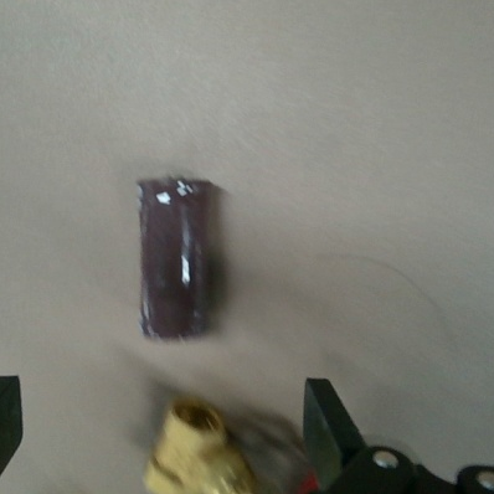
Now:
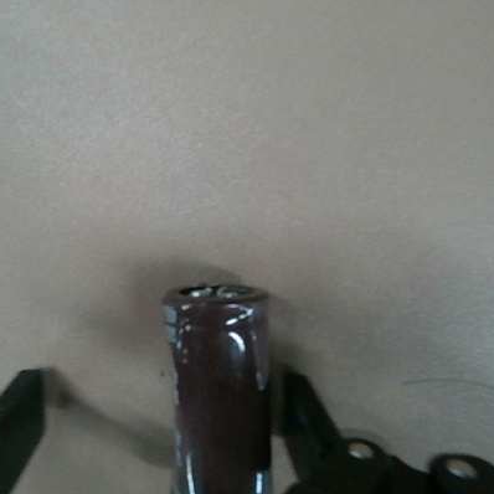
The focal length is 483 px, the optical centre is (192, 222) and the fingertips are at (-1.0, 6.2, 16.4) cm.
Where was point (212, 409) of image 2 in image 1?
[162, 255]
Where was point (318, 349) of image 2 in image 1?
[254, 228]
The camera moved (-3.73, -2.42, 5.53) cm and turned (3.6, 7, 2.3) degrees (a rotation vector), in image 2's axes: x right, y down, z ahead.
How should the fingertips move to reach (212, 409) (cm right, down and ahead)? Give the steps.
Match in image 1: (162, 255)
Lens distortion: small
Without the rotation = (162, 255) rotated by (-3.6, -7, -2.3) degrees = (104, 289)
Shift in y = 289 - 409 = -120 px
Pixels from centre = 289 - 222 = 67 px
Depth = (focal length * move down - pixels from centre * move ahead) / shift = (483 * (-2.42) - 67 * 5.53) / (-120) = (-1168.86 - 370.51) / (-120) = -1539.37 / (-120) = 12.8 cm
Right of the camera = (x - centre x) * depth / focal length = (212 - 192) * 12.8 / 483 = 0.5 cm
Down from the camera = (y - centre y) * depth / focal length = (409 - 222) * 12.8 / 483 = 5.0 cm
From the fingertips = (right, down, depth) - fingertips = (0.5, 5.0, 12.8) - (-1.0, 6.2, 16.4) = (1.5, -1.2, -3.6) cm
Is that point where the fingertips would close? maybe
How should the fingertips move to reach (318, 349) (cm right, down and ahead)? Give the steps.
Match in image 1: (254, 228)
Lens distortion: small
Without the rotation = (254, 228) rotated by (-3.6, -7, -2.3) degrees = (196, 257)
Shift in x = 196 - 318 = -122 px
Pixels from centre = 196 - 192 = 4 px
Depth = (focal length * move right - pixels from centre * move ahead) / shift = (483 * (-3.73) - 4 * 5.53) / (-122) = (-1801.59 - 22.12) / (-122) = -1823.71 / (-122) = 14.9 cm
Right of the camera = (x - centre x) * depth / focal length = (318 - 192) * 14.9 / 483 = 3.9 cm
Down from the camera = (y - centre y) * depth / focal length = (349 - 222) * 14.9 / 483 = 3.9 cm
From the fingertips = (right, down, depth) - fingertips = (3.9, 3.9, 14.9) - (-1.0, 6.2, 16.4) = (4.9, -2.3, -1.5) cm
Is that point where the fingertips would close? no
